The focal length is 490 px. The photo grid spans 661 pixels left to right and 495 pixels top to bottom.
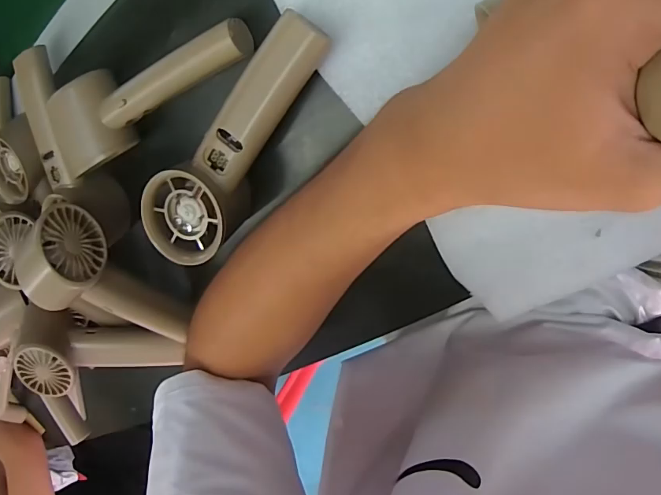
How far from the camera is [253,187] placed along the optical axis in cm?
32.0

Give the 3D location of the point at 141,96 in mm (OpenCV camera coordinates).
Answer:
(-122, -85, 275)

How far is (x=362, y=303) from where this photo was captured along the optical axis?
0.35m

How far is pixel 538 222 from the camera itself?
27.3 cm

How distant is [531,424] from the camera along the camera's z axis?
249 millimetres

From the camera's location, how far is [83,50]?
31.9cm

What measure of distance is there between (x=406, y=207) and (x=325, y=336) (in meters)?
0.23

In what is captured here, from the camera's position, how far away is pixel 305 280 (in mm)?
211

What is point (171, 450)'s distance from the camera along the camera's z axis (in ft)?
0.78

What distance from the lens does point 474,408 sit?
10.66 inches

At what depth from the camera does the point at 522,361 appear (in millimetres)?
314

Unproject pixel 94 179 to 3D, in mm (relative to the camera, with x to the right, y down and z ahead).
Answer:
(-182, -42, 335)

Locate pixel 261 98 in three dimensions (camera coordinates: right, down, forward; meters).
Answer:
(-0.040, -0.078, 0.255)
